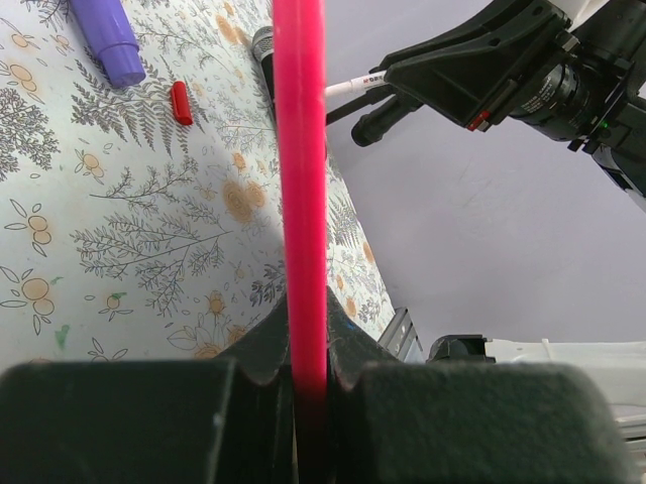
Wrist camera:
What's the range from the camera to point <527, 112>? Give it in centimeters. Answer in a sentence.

The distance from the camera to point <527, 112> comes out to 33.8 cm.

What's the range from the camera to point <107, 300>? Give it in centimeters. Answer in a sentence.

The distance from the camera to point <107, 300> comes out to 23.0 cm.

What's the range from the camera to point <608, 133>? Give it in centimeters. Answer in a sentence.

The distance from the camera to point <608, 133> comes out to 33.3 cm.

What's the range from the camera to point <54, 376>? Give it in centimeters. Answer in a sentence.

The distance from the camera to point <54, 376> comes out to 3.4 cm.

